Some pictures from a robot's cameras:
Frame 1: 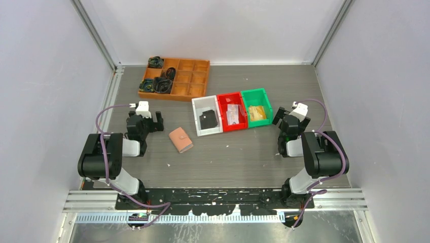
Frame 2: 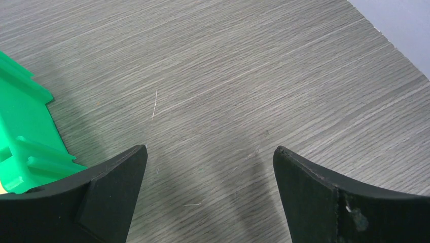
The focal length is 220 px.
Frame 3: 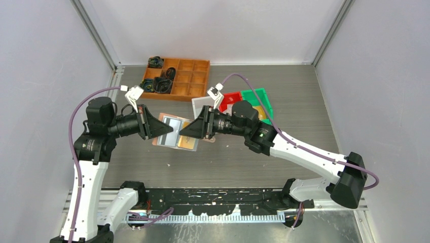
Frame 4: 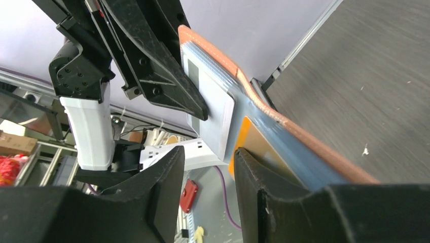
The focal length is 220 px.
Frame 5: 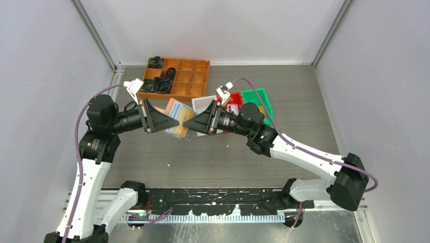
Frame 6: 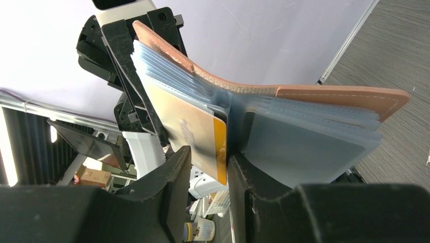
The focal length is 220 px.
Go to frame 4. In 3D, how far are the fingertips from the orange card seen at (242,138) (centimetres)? 2.5
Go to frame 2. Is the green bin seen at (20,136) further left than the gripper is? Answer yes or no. Yes
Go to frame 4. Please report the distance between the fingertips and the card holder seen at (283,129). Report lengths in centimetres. 5.6
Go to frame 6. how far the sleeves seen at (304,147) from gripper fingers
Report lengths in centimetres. 6.4
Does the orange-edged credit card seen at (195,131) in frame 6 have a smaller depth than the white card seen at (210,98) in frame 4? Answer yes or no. Yes
